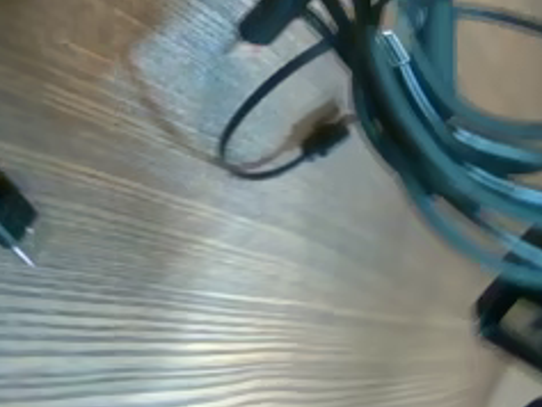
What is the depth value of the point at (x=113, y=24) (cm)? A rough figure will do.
Estimated at 22 cm.

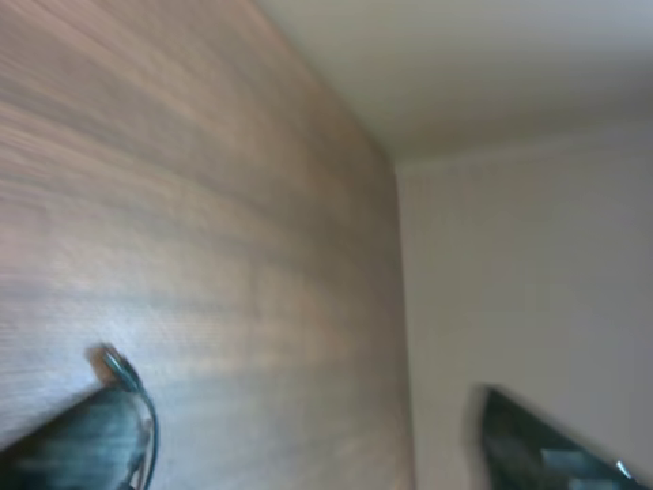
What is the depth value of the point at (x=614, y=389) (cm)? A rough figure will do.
Estimated at 75 cm.

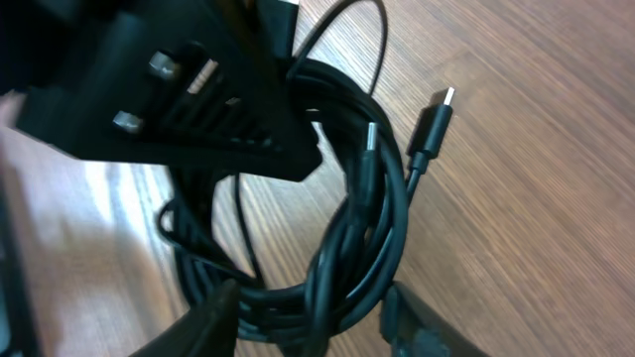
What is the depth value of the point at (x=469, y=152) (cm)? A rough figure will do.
Estimated at 26 cm.

